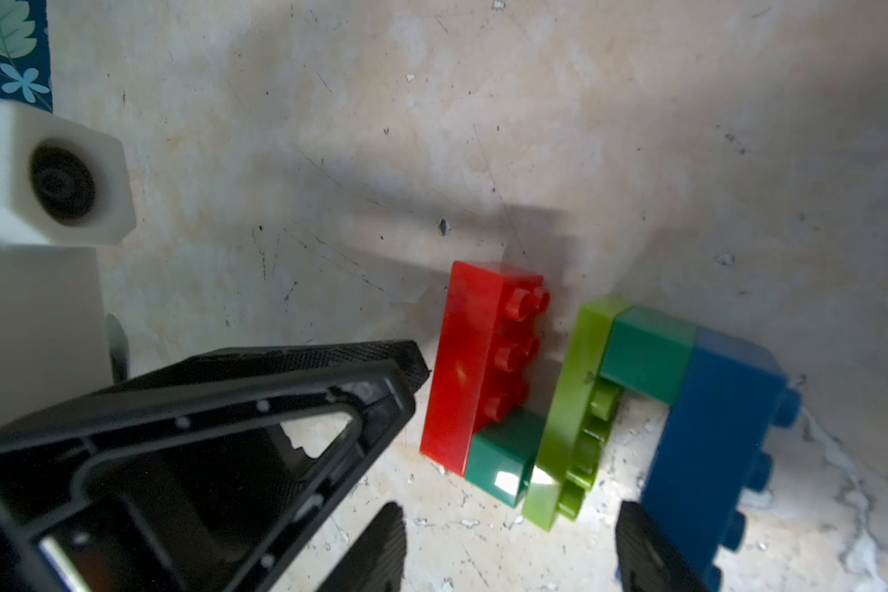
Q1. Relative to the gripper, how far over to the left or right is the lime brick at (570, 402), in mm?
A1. 19 millimeters right

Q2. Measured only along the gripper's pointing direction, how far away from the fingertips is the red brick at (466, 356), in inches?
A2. 1.5 inches

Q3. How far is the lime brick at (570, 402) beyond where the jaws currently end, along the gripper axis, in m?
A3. 0.020 meters

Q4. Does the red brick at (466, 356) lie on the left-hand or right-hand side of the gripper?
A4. left

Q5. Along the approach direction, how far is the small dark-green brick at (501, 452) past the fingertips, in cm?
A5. 2.3 centimeters

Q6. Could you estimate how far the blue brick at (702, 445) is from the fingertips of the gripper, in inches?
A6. 2.0 inches

